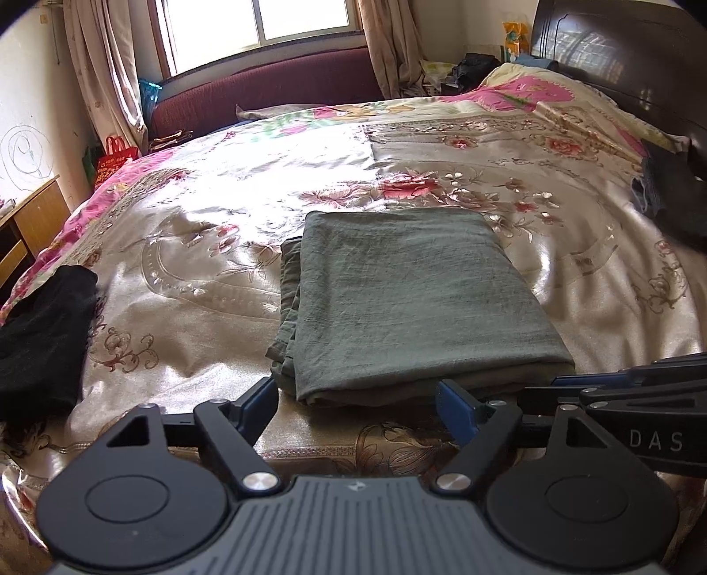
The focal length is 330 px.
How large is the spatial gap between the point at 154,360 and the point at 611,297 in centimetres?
45.1

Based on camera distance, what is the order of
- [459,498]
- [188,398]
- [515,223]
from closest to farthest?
[459,498], [188,398], [515,223]

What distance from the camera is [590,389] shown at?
0.114 metres

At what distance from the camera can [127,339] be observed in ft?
0.954

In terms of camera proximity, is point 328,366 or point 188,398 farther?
point 188,398

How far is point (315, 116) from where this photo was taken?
1.024 metres

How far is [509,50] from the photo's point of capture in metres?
1.275

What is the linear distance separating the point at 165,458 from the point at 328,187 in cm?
50.0

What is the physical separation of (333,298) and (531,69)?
1.358 m

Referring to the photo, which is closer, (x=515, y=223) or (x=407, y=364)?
(x=407, y=364)

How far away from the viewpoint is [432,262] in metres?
0.263

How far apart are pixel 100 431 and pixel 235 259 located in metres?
0.231

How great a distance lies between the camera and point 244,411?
106mm

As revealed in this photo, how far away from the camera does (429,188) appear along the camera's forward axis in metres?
0.469

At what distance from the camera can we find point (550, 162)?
0.547m

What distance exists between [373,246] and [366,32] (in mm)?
2179

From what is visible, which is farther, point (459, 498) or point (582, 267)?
point (582, 267)

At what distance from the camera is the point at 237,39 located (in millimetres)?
1673

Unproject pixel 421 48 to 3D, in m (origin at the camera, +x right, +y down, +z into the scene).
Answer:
(0.457, -1.790, 1.736)

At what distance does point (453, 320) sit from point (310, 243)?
138mm

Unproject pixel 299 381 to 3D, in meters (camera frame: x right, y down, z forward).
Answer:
(-0.032, 0.042, 0.182)

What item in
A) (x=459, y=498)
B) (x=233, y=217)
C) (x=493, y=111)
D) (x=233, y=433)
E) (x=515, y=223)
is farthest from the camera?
(x=493, y=111)

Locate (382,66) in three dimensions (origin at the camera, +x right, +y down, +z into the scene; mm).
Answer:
(172, -1589, 1754)
